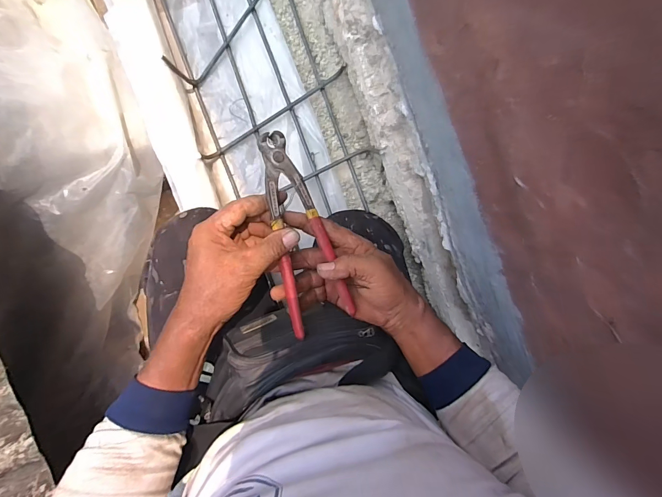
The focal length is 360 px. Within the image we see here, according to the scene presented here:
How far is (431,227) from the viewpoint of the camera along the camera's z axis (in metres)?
0.621

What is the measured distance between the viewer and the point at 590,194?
0.277 m

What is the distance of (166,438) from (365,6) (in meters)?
0.654

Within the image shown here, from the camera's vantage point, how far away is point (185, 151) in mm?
655

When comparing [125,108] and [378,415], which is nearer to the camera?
[378,415]

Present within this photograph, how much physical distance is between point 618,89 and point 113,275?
841mm

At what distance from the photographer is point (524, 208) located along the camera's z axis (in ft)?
1.183

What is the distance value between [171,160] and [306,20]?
41.4cm

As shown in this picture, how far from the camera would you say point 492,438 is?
0.386 metres

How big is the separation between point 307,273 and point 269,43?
576 mm

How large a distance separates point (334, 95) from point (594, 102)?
0.598m

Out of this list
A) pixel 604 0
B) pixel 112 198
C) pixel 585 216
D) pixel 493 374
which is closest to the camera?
pixel 604 0

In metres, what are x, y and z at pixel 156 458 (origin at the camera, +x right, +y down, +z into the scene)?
(-0.163, 0.196, 0.333)

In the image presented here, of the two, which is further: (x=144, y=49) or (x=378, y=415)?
(x=144, y=49)

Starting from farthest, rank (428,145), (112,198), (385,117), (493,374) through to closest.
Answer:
1. (112,198)
2. (385,117)
3. (428,145)
4. (493,374)

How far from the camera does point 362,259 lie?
1.265 feet

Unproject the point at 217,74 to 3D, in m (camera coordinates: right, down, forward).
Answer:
(-0.236, -0.362, 0.744)

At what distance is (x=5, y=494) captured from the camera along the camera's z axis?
0.439m

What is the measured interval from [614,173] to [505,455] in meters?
0.300

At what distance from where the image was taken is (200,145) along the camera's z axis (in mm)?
731

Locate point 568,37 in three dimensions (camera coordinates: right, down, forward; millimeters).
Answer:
(166, -147, 250)

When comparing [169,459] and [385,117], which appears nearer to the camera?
[169,459]

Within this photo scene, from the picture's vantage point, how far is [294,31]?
0.765 metres
